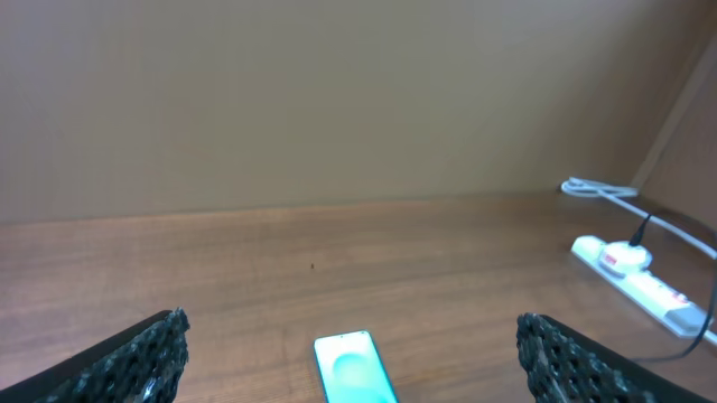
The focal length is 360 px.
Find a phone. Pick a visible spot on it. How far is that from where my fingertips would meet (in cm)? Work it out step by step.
Where the fingertips would meet: pixel (355, 330), depth ≈ 9.5 cm
Phone: pixel (354, 378), depth ≈ 37.8 cm
Ahead = object depth - fingertip depth = 37.8 - 9.5 = 28.3 cm
Right of the fingertips ≈ -0.4 cm
Down from the fingertips ≈ 15.1 cm
Distance = √(ahead² + right² + down²) = √(28.3² + (-0.4)² + 15.1²) = 32.1 cm
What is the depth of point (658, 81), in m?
0.806
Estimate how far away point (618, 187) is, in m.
0.904
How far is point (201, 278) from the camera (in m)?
0.492
